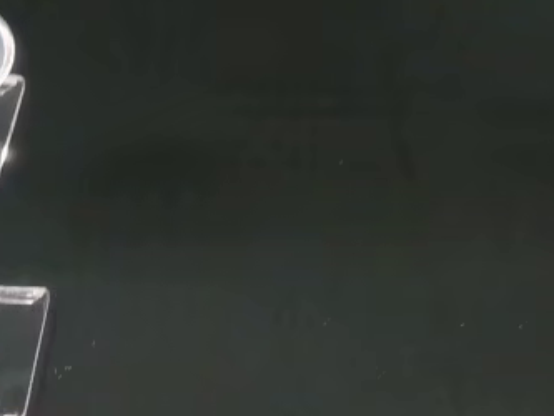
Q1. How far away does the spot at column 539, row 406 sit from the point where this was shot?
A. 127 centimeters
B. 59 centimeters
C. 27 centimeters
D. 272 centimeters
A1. B

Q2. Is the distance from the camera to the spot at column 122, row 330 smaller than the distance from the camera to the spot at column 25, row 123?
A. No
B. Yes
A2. B

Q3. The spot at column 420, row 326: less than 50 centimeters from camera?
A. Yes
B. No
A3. B

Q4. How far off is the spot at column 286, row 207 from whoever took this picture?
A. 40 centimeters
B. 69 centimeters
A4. B

